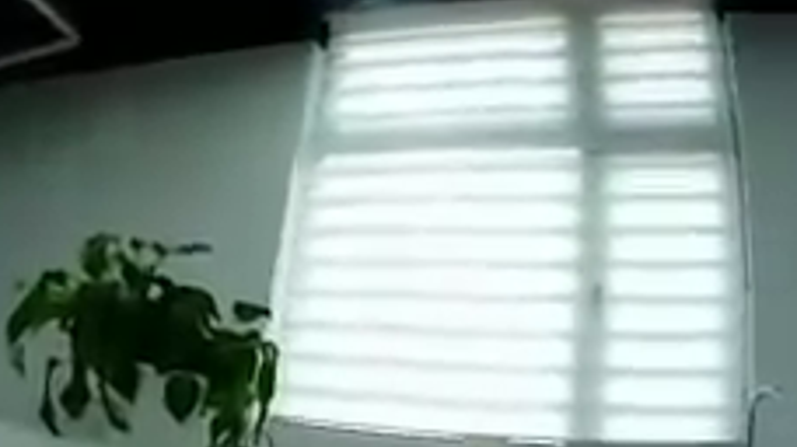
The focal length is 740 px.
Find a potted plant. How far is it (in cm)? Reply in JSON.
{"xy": [145, 347], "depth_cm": 102.0}
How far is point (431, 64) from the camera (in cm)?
298.0
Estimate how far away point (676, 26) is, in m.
2.643
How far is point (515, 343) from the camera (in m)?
2.410
